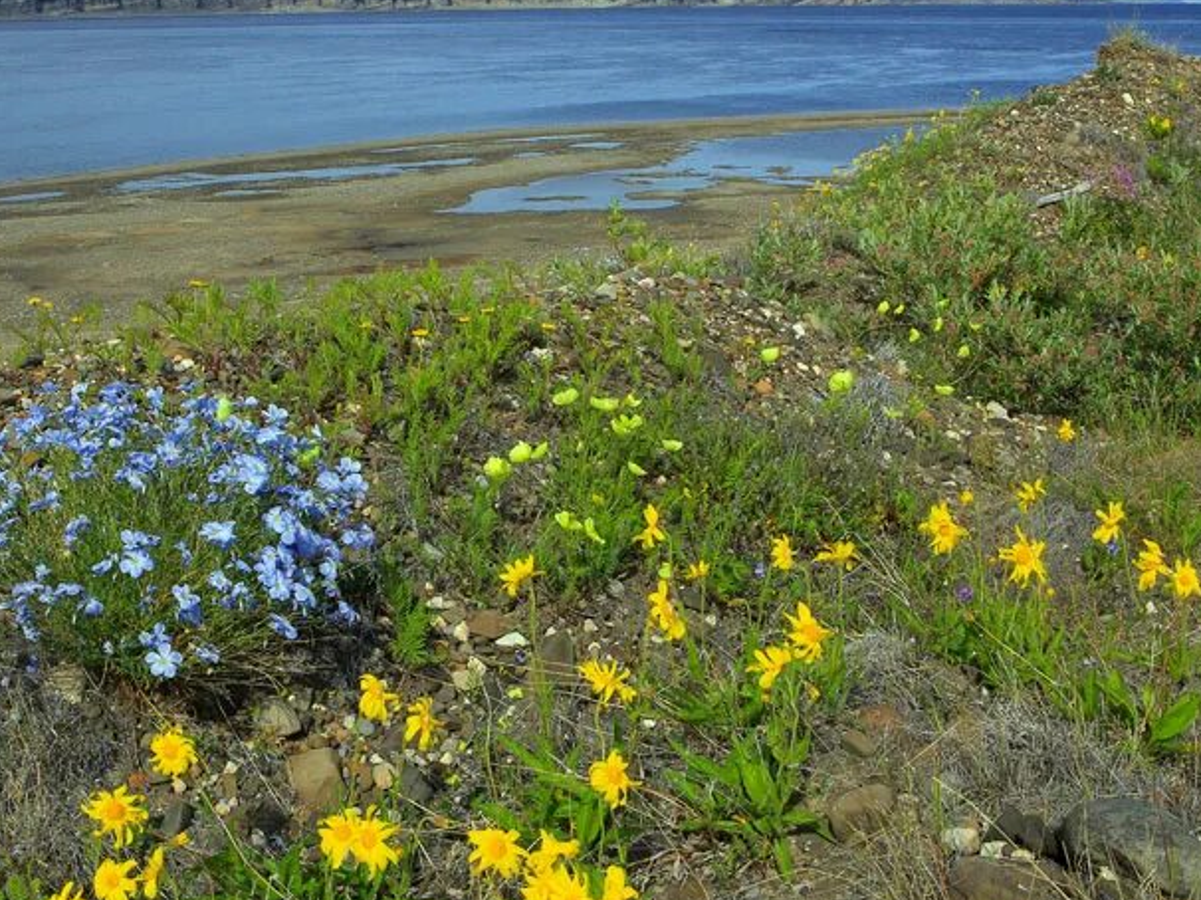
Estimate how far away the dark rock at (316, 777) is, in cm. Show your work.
Opposite edges: (316, 747), (316, 815)
Physical size ~ 17.9 cm
Apparent size = 815 - 747 = 68 px
Focal length ~ 1280 px
Depth = focal length * physical size / apparent size = 1280 * 17.9 / 68 = 336.9 cm
